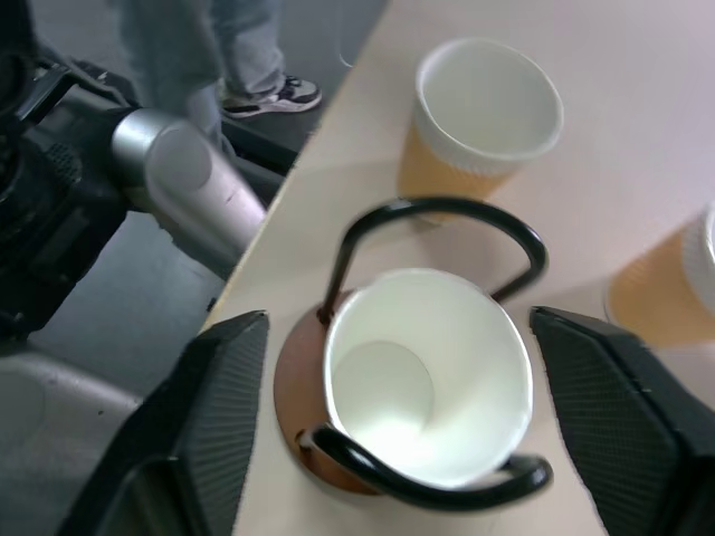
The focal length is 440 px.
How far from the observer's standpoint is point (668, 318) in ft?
0.783

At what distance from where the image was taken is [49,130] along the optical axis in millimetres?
336

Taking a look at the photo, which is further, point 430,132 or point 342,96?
point 342,96

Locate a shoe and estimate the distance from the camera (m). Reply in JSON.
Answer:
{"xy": [274, 94], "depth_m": 1.245}

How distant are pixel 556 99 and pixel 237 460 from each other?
0.224 meters

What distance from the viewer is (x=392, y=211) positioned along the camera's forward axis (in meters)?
0.146

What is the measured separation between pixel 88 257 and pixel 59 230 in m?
0.043

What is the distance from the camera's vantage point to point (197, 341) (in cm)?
8.3

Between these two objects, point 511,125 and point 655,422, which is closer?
point 655,422

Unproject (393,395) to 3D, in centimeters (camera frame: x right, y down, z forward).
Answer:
(2.4, 6.5, 23.8)

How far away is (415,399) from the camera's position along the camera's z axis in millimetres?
239

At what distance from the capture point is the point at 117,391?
40.3 centimetres

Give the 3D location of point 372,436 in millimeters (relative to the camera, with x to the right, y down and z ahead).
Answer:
(12, 83, 229)

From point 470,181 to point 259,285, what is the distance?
0.415 feet

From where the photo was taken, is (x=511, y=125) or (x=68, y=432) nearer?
(x=511, y=125)

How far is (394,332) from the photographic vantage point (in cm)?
23.4

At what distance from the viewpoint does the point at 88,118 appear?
38.1 cm

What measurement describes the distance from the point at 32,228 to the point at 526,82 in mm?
316
